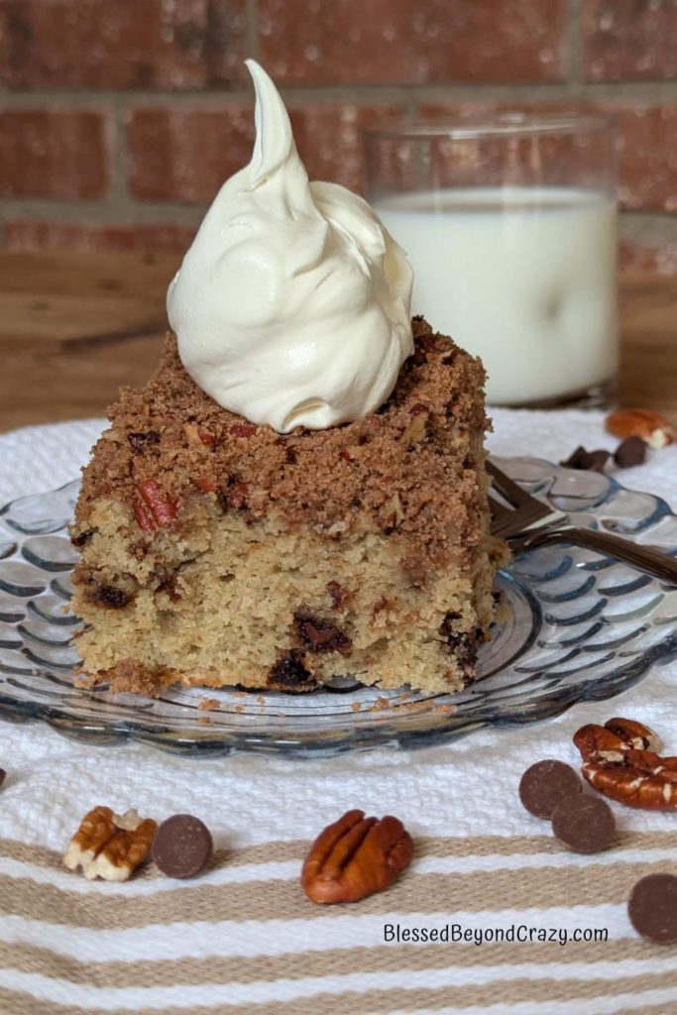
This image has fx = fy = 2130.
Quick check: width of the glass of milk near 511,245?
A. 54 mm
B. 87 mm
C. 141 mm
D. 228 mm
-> B.
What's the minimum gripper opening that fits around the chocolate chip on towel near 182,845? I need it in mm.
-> 11 mm
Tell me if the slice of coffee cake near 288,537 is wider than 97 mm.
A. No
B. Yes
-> A.
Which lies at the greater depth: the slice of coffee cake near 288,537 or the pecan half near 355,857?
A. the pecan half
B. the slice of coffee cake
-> B.
